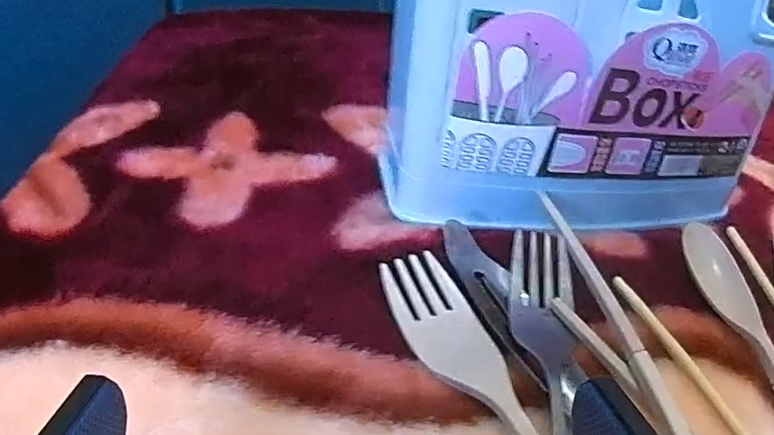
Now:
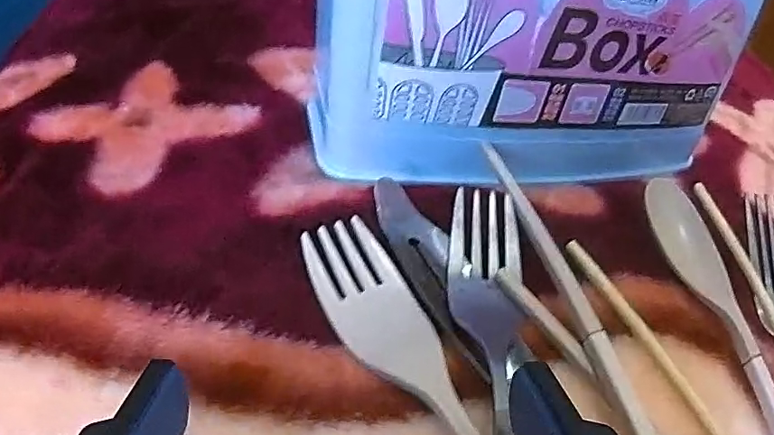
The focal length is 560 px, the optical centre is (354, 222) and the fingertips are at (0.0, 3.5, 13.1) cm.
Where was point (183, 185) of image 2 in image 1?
[268, 222]
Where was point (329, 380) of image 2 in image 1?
[405, 388]
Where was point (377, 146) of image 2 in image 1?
[445, 193]
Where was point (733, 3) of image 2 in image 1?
[759, 60]
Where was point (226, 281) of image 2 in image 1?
[313, 302]
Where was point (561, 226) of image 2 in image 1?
[608, 264]
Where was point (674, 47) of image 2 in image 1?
[707, 103]
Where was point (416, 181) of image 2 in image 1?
[479, 225]
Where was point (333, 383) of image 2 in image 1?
[409, 390]
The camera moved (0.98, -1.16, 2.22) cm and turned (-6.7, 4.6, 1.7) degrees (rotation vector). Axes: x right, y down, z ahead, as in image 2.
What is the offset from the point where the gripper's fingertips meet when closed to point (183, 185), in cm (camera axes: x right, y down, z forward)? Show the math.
In image 1: (268, 222)
Lens distortion: too large to triangulate
Depth ≈ 20.0 cm
Right of the camera ≈ -6.3 cm
Down from the camera ≈ -1.4 cm
Offset = (right, down, depth) - fingertips = (-6.3, -1.4, 20.0) - (0.0, 3.5, 13.1) = (-6.3, -4.9, 6.9) cm
Between the fingers? no
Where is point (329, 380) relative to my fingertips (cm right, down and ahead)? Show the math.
In image 1: (405, 388)
Lens distortion: small
Corrected for the turn = (405, 388) rotated by (6.7, -4.6, -1.7) degrees = (363, 317)
Disparity in y = 317 - 380 = -63 px
Pixels from centre = 317 - 222 = 95 px
Depth = (focal length × move down - pixels from centre × move ahead) / disparity = (560 × (-1.16) - 95 × 2.22) / (-63) = (-649.6 - 210.9) / (-63) = -860.5 / (-63) = 13.7 cm
Right of the camera = (x - centre x) × depth / focal length = (329 - 354) × 13.7 / 560 = -0.6 cm
Down from the camera = (y - centre y) × depth / focal length = (380 - 222) × 13.7 / 560 = 3.9 cm
Offset = (right, down, depth) - fingertips = (-0.6, 3.9, 13.7) - (0.0, 3.5, 13.1) = (-0.6, 0.4, 0.6) cm
Between the fingers? yes
